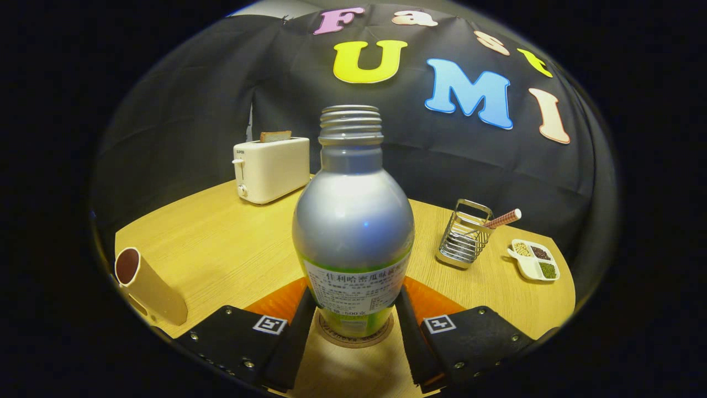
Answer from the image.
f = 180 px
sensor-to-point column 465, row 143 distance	46.9 centimetres
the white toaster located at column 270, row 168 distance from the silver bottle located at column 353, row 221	41.5 centimetres
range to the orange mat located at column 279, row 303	9.2 centimetres
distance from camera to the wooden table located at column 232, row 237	29.8 centimetres
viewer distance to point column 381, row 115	55.1 centimetres
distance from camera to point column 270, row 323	6.5 centimetres
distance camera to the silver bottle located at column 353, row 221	7.0 centimetres
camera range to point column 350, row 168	7.6 centimetres
